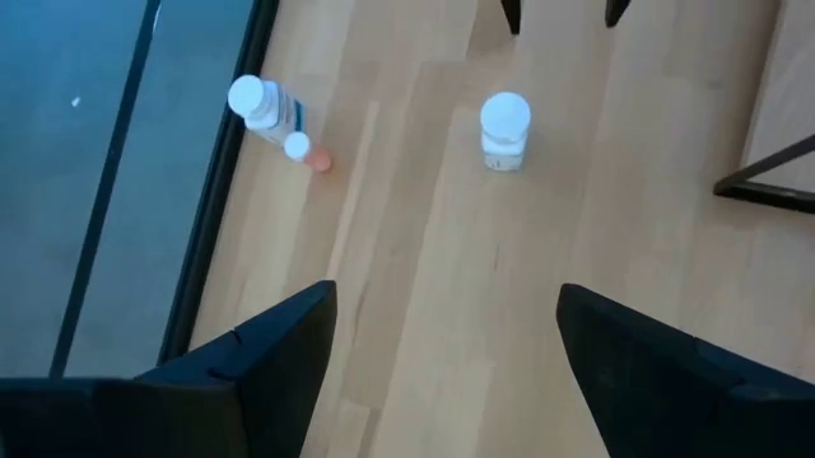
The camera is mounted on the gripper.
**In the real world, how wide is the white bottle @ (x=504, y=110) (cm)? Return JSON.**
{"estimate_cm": 3.6}

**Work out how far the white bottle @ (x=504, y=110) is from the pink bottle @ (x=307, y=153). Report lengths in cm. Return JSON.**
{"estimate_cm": 18.9}

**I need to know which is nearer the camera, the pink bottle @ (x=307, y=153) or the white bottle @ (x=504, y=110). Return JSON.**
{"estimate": "white bottle"}

